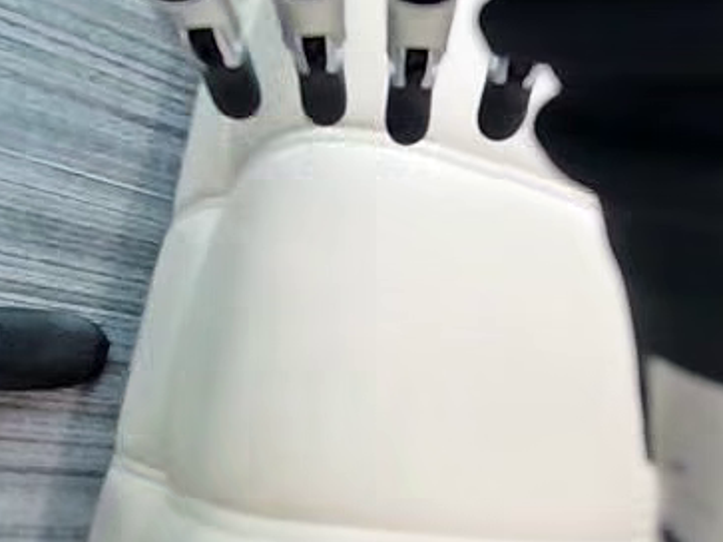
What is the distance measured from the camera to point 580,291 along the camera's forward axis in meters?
0.317

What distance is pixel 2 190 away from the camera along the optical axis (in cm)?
52.7

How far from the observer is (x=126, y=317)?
56.8 cm

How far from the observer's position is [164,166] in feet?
1.941

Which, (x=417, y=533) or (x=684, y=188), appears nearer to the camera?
(x=684, y=188)

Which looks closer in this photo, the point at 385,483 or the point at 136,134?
the point at 385,483

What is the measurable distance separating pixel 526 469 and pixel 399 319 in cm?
9.9

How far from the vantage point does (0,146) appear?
0.528 m

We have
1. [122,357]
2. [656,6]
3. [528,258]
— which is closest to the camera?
[656,6]

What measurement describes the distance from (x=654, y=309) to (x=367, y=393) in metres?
0.203

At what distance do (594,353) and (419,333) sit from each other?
0.371ft

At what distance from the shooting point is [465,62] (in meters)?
0.294

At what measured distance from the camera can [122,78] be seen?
578 mm

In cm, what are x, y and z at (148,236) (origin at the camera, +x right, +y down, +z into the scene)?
(-20.2, -3.4, 58.1)

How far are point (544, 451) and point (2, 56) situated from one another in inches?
21.42

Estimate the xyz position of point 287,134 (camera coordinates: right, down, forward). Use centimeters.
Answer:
(-3.4, -6.4, 27.7)

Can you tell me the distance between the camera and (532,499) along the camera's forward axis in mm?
290

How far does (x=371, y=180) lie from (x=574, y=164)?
212 millimetres

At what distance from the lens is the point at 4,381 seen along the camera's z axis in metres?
0.503

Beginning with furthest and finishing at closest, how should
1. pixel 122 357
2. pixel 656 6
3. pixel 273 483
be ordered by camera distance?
pixel 122 357
pixel 273 483
pixel 656 6

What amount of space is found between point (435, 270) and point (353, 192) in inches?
2.02

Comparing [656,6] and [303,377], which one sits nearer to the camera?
[656,6]

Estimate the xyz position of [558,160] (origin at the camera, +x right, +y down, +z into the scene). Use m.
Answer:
(0.021, -0.012, 0.063)
